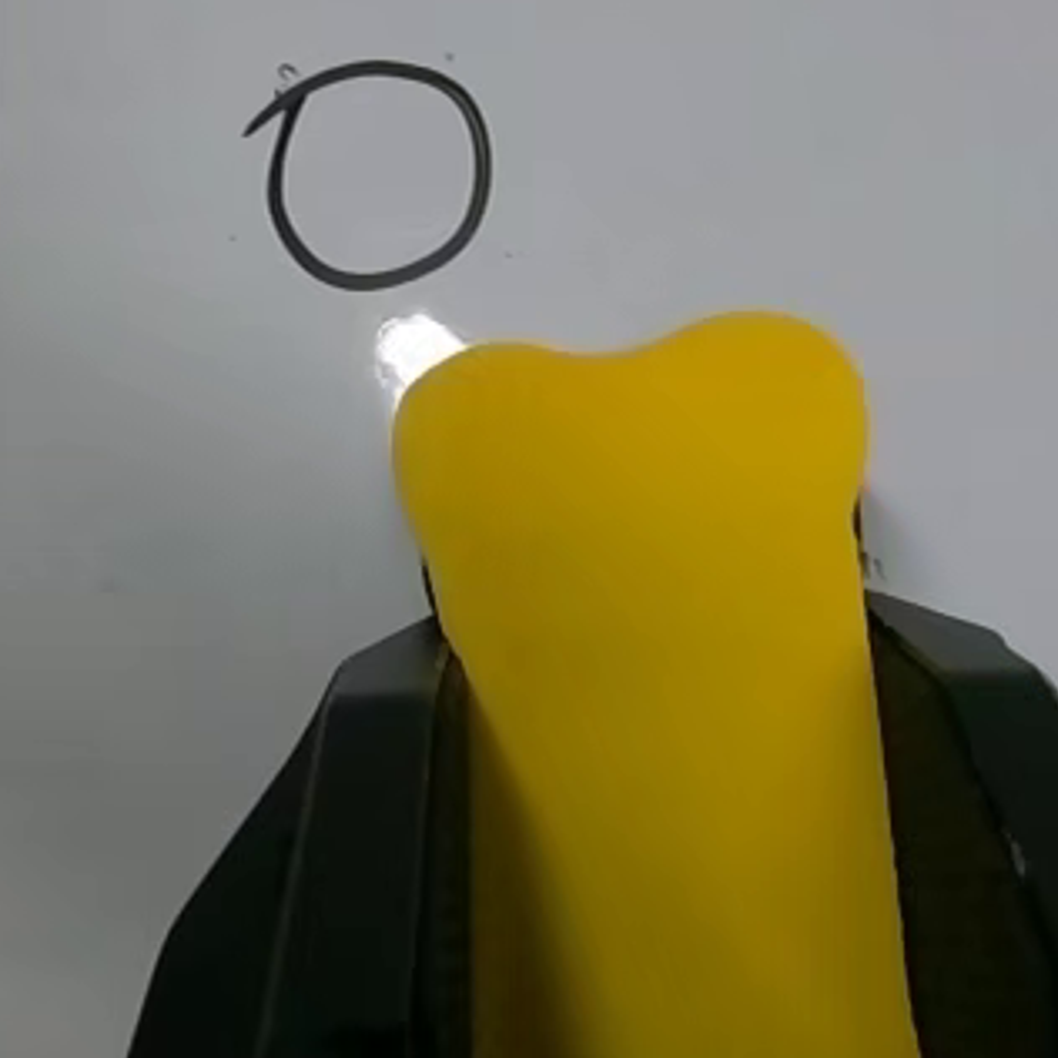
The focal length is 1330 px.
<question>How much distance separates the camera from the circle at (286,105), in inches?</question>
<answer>approx. 5.5 in</answer>
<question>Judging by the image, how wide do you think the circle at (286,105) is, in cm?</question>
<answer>approx. 2.3 cm</answer>
